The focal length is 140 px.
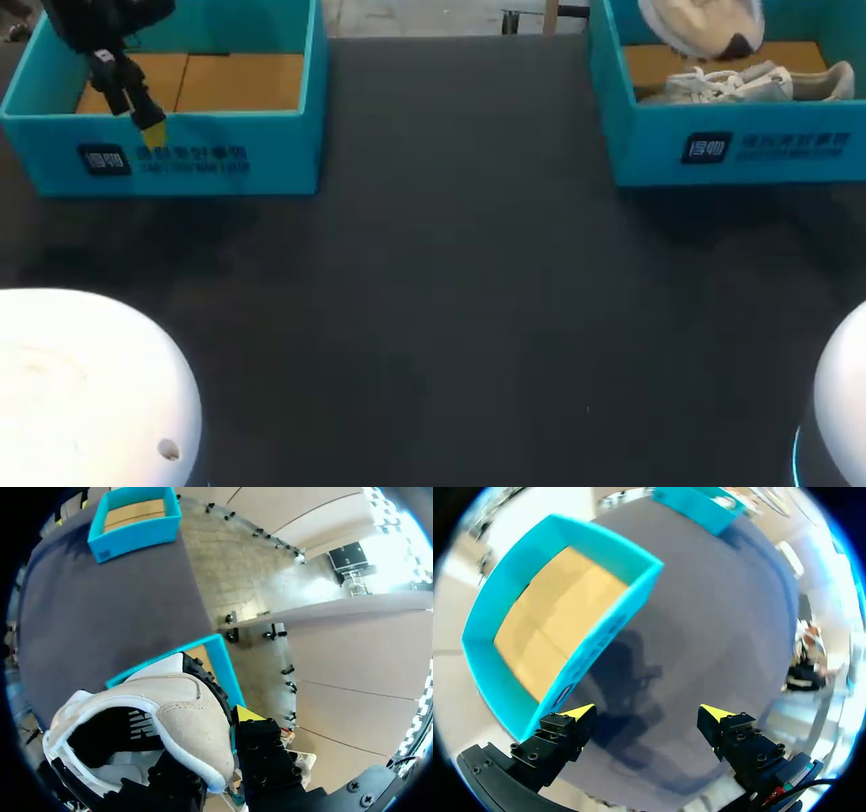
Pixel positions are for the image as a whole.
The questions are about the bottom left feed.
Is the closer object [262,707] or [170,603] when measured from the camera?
[170,603]

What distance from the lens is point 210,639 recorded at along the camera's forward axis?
337 millimetres

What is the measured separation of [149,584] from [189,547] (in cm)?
116.0

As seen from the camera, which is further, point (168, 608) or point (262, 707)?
point (262, 707)

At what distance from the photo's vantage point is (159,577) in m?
0.39

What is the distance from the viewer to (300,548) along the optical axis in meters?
1.90

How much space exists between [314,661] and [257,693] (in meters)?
0.77

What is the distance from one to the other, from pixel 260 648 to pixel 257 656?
9.5 cm

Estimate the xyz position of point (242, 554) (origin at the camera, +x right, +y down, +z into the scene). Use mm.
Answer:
(205, -1208, 1437)

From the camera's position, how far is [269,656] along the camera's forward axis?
1.65m

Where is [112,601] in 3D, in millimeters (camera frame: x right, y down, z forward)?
(-358, -164, 323)

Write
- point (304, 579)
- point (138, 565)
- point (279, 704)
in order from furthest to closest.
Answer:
point (304, 579) → point (279, 704) → point (138, 565)

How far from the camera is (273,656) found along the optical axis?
1.69 metres

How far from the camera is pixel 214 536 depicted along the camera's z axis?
124.7 cm

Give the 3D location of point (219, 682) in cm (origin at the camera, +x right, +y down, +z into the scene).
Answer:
(-1.9, 9.7, 47.9)

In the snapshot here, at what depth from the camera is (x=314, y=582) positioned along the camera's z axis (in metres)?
2.27

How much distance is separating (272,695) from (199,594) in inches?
64.22

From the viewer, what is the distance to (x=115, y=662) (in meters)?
0.34

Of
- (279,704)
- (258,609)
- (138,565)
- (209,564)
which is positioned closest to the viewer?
(138,565)

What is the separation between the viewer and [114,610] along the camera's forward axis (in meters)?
0.33

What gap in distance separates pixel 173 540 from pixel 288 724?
2556mm

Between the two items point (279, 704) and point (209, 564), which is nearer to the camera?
point (209, 564)

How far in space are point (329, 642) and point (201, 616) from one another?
1326 mm
